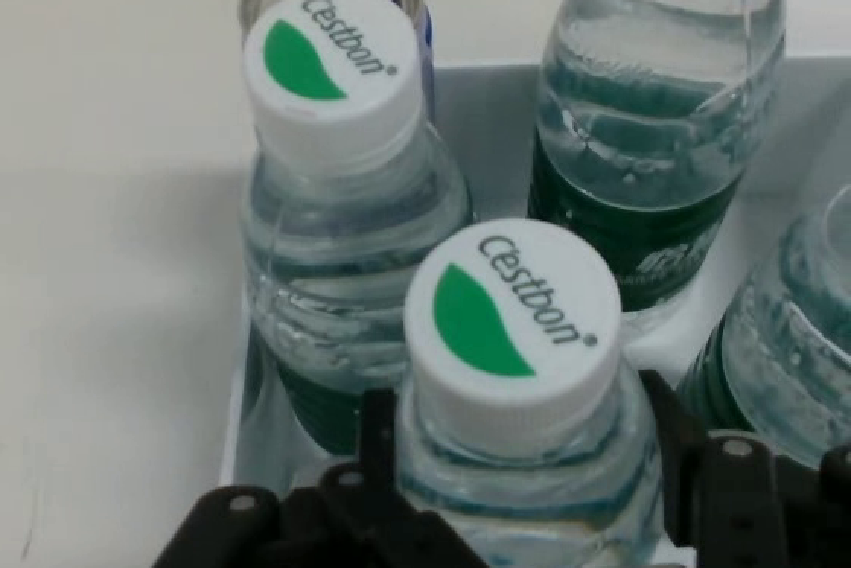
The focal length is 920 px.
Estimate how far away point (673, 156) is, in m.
0.230
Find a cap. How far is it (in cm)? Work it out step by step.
Location: (513, 302)
Edge pixels: (513, 220), (513, 457)
Size in pixels = 457 - 220 = 237 px
Physical size ~ 3.9 cm
Depth = focal length * physical size / size in pixels = 920 * 3.9 / 237 = 15.1 cm
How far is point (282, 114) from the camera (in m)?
0.159
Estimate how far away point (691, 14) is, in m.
0.203
